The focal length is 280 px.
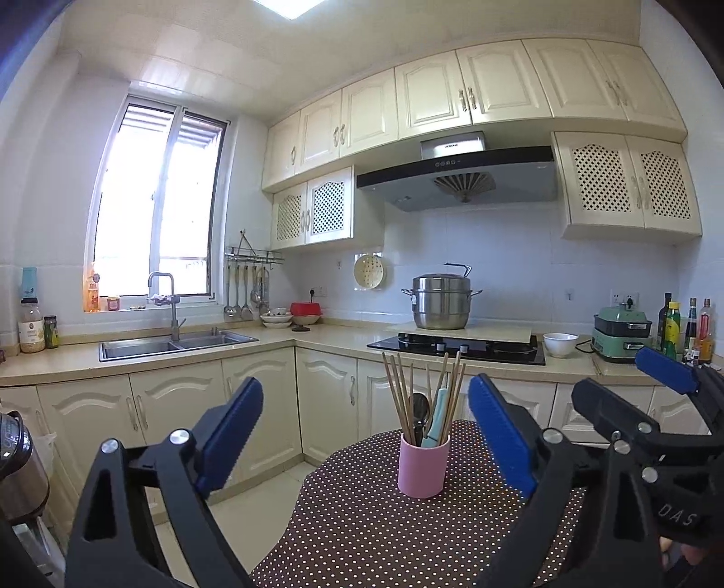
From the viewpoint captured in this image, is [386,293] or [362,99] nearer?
[362,99]

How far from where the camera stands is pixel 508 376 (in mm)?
758

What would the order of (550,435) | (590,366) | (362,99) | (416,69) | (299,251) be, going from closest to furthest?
1. (550,435)
2. (590,366)
3. (416,69)
4. (362,99)
5. (299,251)

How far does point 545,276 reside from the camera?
1140 millimetres

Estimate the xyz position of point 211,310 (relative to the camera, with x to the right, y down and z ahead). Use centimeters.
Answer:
(-90.8, 4.6, 147.0)

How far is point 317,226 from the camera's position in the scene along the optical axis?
5.052 ft

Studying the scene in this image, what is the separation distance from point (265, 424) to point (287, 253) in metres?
1.19

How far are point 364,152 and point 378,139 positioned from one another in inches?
4.28

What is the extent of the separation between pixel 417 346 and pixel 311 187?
1.09 metres

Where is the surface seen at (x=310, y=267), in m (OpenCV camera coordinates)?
(-0.405, -0.261, 2.034)

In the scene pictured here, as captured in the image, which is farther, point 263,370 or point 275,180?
point 275,180

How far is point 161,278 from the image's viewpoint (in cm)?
119.5

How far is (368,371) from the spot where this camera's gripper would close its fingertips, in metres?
1.03

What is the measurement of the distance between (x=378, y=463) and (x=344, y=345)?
79.5 cm

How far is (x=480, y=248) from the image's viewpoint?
1324 mm

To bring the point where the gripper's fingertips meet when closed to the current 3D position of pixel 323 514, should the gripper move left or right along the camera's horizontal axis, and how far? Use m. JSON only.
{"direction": "left", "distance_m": 0.059}

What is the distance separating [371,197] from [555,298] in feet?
3.70

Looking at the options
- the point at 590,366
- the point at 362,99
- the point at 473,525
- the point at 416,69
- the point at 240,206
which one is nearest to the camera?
the point at 473,525

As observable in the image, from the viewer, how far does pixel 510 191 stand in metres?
1.05

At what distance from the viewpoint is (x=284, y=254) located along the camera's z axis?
1918 millimetres

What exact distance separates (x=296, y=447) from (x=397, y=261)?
1216 mm

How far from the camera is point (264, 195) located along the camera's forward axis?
5.552ft

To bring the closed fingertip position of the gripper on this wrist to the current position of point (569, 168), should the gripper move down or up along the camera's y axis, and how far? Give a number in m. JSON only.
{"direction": "up", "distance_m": 0.563}

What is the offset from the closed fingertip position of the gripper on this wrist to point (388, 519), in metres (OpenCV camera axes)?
(0.034, 0.277, 0.179)

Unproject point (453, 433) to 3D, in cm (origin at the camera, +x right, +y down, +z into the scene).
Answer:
(19.4, 28.8, 54.0)

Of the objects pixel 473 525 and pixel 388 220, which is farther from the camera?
pixel 388 220

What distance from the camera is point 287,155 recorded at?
149.0cm
